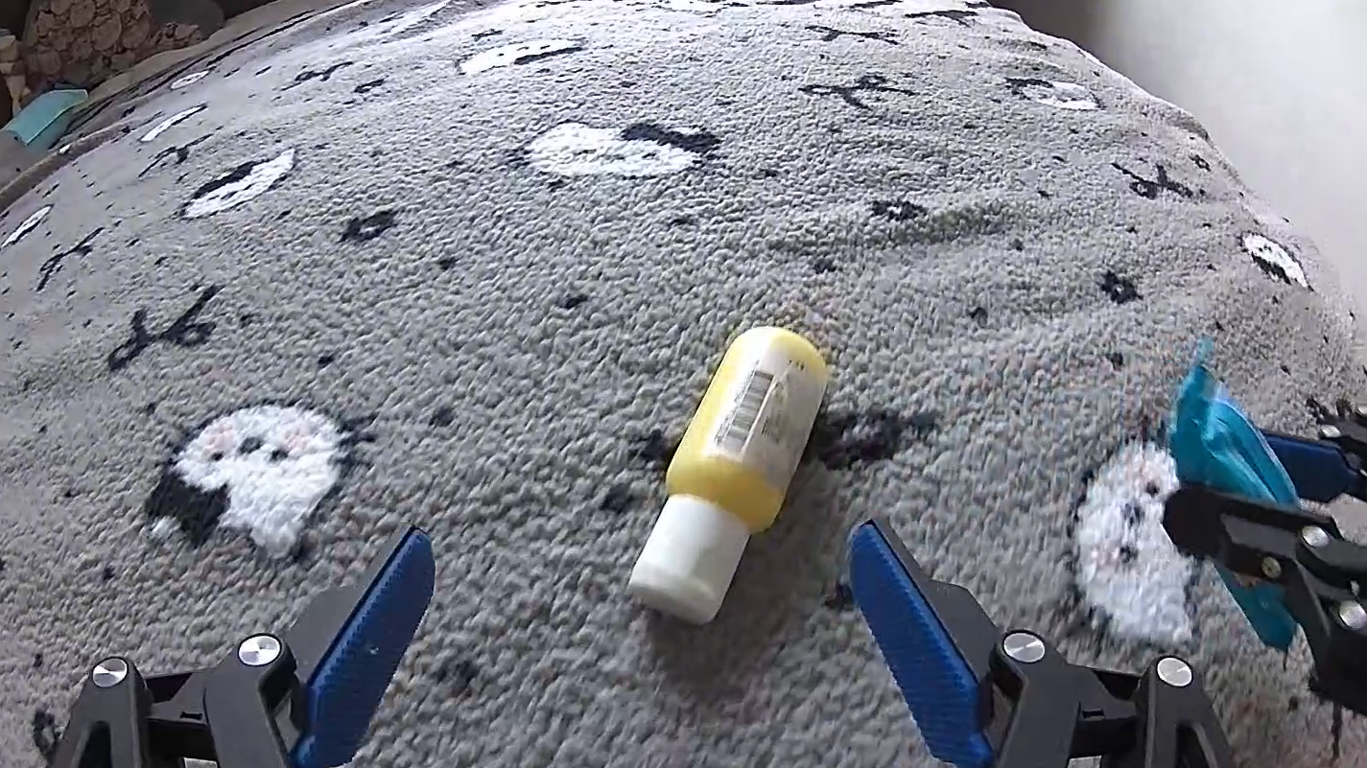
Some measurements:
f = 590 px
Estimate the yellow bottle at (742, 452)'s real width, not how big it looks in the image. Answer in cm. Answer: Edge to edge, the yellow bottle at (742, 452) spans 3.0 centimetres.
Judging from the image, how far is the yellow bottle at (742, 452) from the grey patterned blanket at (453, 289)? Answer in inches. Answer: Measured point to point, the yellow bottle at (742, 452) and the grey patterned blanket at (453, 289) are 5.5 inches apart.
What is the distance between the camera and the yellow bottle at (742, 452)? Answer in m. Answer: The yellow bottle at (742, 452) lies at roughly 0.143 metres from the camera.
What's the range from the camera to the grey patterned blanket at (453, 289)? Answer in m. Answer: The grey patterned blanket at (453, 289) is at a depth of 0.226 metres.
